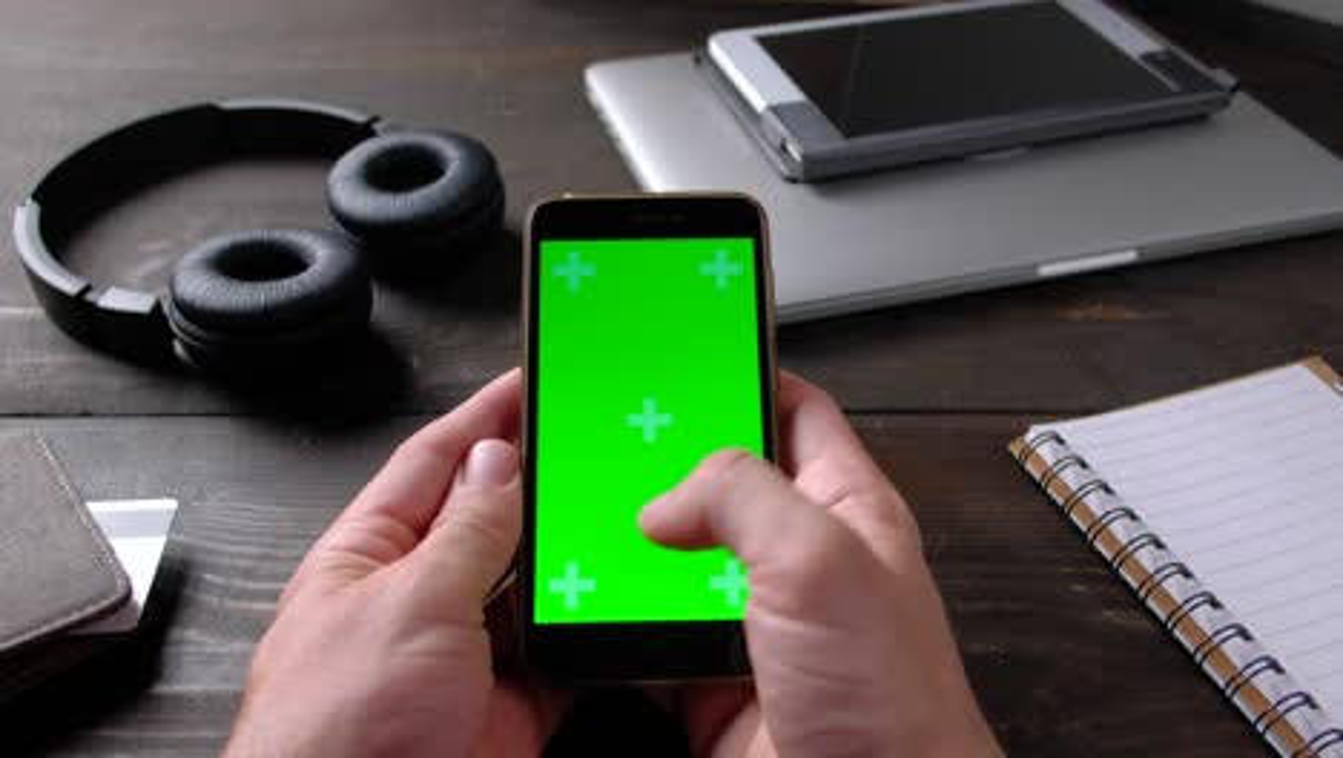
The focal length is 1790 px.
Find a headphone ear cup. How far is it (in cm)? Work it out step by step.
Position in the image: (268, 300)
Edges: (167, 317), (371, 285)
Apparent span = √((371 − 167)² + (317 − 285)²) = 206 px
True span ≈ 6.6 cm
Distance from the camera = focal length × true span ÷ apparent span = 1790 × 6.6 ÷ 206 = 57.3 cm
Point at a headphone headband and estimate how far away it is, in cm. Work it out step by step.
Position in the image: (142, 170)
Edges: (33, 285), (325, 104)
Apparent span = √((325 − 33)² + (285 − 104)²) = 344 px
True span ≈ 13.0 cm
Distance from the camera = focal length × true span ÷ apparent span = 1790 × 13.0 ÷ 344 = 67.6 cm
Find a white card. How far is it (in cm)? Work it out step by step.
Position in the image: (133, 552)
Edges: (116, 630), (142, 501)
Apparent span = √((142 − 116)² + (630 − 501)²) = 132 px
True span ≈ 3.9 cm
Distance from the camera = focal length × true span ÷ apparent span = 1790 × 3.9 ÷ 132 = 52.9 cm
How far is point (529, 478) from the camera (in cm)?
51.8
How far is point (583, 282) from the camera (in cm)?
53.1
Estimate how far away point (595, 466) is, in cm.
52.1
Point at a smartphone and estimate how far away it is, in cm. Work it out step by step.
Position in the image: (638, 426)
Edges: (615, 679), (655, 196)
Apparent span = √((655 − 615)² + (679 − 196)²) = 485 px
True span ≈ 14.2 cm
Distance from the camera = focal length × true span ÷ apparent span = 1790 × 14.2 ÷ 485 = 52.4 cm
